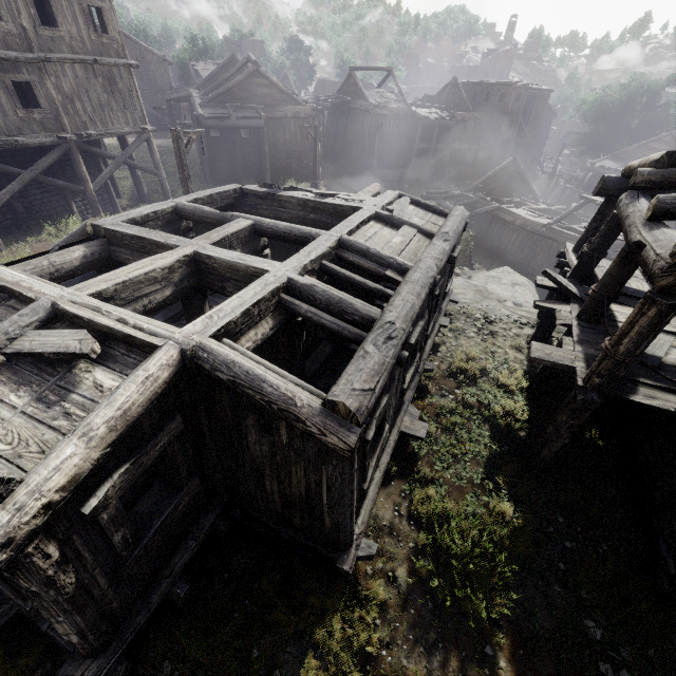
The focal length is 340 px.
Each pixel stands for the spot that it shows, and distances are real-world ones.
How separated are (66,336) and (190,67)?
5897cm

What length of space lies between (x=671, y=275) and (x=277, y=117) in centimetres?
3024

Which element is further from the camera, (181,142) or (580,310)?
(181,142)

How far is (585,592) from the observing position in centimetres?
538

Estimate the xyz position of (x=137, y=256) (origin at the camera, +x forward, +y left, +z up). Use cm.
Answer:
(721, 427, 175)

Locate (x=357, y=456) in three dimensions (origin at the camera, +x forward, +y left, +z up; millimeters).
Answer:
(4422, -256, -1555)

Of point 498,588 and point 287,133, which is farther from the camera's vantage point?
point 287,133

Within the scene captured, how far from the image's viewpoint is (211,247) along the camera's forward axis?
664 centimetres

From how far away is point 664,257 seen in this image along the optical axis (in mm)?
4676

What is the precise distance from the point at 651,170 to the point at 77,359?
10991mm

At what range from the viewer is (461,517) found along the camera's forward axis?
588 centimetres

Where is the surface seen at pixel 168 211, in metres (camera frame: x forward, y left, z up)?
(8.62, 4.32, 3.22)

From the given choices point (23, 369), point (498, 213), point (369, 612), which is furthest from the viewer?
point (498, 213)

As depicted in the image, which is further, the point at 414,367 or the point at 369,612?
the point at 414,367

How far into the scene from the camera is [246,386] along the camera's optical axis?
4066 mm

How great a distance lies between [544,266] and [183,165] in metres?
23.9

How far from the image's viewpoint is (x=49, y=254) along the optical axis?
6.72 meters

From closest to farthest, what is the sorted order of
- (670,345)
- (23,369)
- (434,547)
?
(23,369), (434,547), (670,345)

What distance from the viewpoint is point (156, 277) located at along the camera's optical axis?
590cm

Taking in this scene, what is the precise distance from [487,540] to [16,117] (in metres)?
21.5

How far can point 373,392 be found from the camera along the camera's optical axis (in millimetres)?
4086

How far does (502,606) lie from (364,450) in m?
3.14

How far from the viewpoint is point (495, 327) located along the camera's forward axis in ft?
37.8
